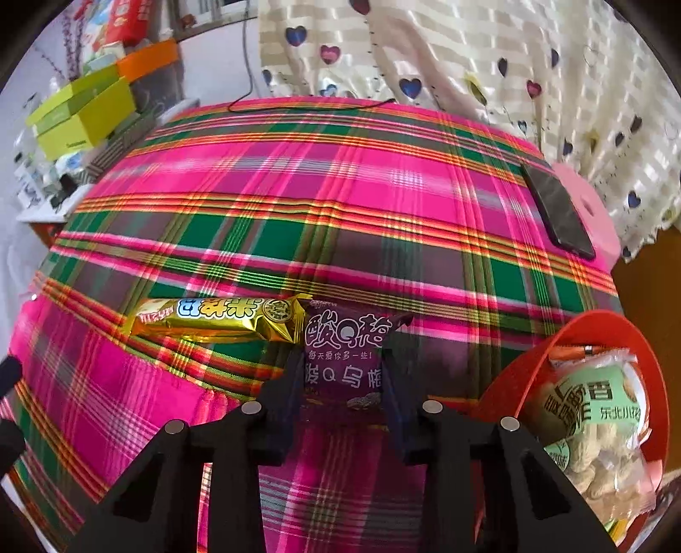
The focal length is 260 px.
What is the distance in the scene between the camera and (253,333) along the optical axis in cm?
13.8

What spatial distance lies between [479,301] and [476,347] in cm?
3.6

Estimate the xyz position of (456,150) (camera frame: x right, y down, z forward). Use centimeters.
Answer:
(15.4, -18.4, 28.7)

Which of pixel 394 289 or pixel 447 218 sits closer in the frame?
pixel 394 289

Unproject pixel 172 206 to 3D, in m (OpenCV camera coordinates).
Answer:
(-0.173, -0.085, 0.221)

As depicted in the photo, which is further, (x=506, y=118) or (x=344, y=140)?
(x=506, y=118)

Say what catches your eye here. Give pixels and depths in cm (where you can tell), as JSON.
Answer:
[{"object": "black phone", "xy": [558, 213], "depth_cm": 22.0}, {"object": "plaid tablecloth", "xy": [341, 204], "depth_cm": 21.5}, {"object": "gold wrapped bar", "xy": [217, 319], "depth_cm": 13.5}, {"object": "red bowl", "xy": [596, 323]}, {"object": "purple snack packet", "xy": [347, 340], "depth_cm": 11.5}, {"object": "pink stool", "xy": [600, 213]}]

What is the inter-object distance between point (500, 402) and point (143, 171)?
1.502 ft

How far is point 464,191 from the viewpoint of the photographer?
23.5cm

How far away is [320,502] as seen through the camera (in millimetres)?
103

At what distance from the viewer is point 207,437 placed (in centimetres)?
6.5

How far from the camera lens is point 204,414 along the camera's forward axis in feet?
0.412

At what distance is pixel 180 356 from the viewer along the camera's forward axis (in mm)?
144

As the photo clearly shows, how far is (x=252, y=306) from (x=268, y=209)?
4.23 inches

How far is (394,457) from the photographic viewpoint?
0.117m

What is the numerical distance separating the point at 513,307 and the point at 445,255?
6.7 cm

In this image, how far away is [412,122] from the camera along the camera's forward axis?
0.328 metres

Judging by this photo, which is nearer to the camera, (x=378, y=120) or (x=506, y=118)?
(x=378, y=120)
